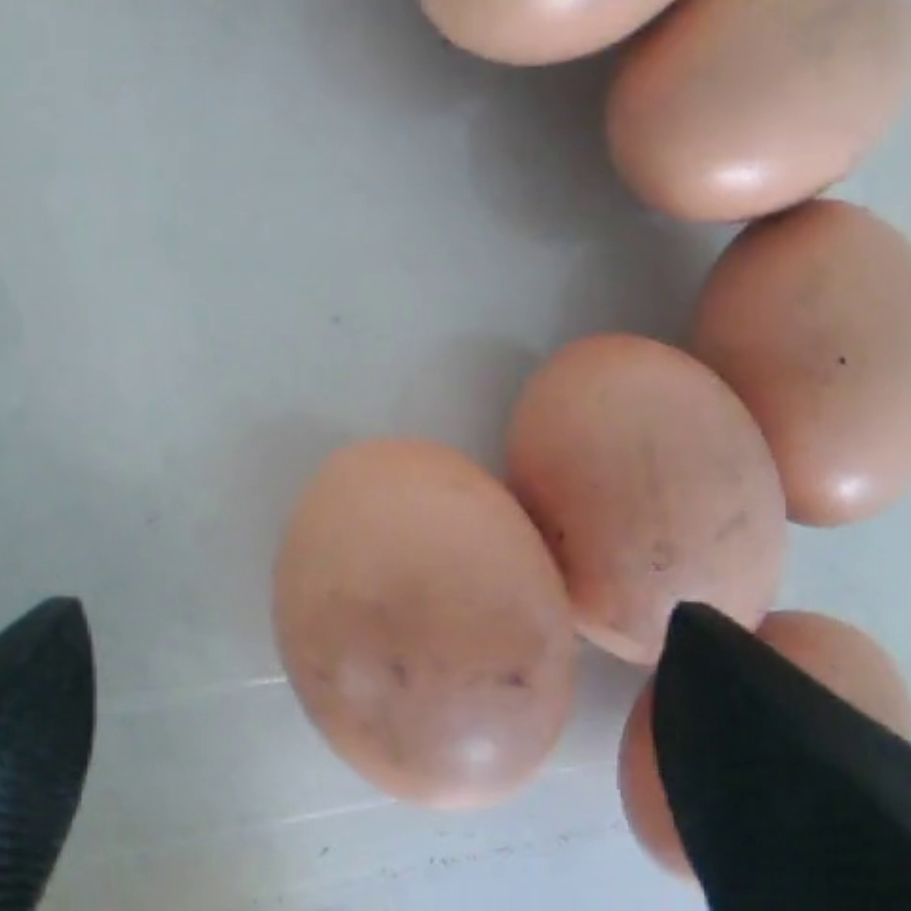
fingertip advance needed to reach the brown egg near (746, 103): 41 mm
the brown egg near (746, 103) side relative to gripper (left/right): right
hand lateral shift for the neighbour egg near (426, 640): right 5 mm
